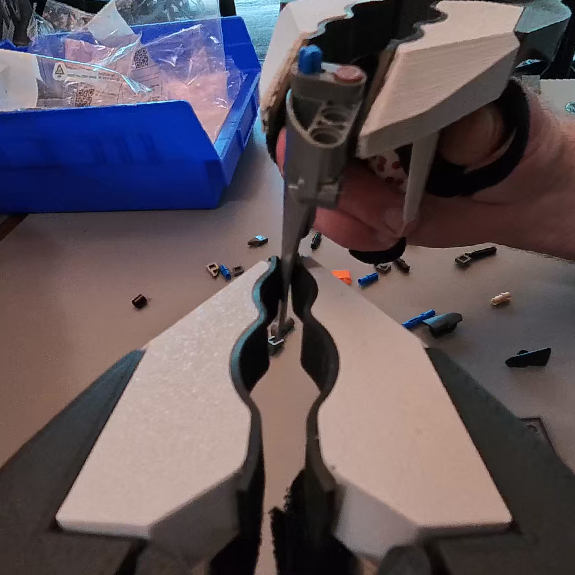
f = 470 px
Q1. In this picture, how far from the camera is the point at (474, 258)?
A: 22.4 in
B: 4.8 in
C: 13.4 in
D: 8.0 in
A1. C

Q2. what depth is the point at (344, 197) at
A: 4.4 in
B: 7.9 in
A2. B

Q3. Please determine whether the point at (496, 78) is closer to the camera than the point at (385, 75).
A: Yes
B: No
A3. B

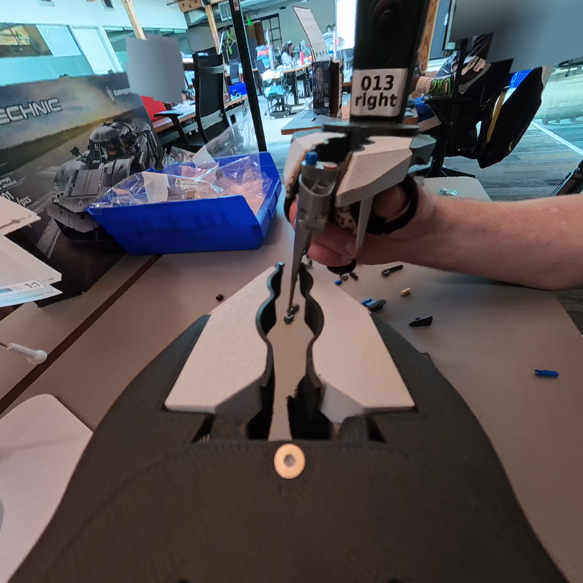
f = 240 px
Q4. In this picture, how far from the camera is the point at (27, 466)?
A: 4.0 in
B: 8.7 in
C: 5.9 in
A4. B

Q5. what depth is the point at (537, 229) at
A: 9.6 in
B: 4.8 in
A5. A

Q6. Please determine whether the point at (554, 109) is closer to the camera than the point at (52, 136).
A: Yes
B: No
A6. B

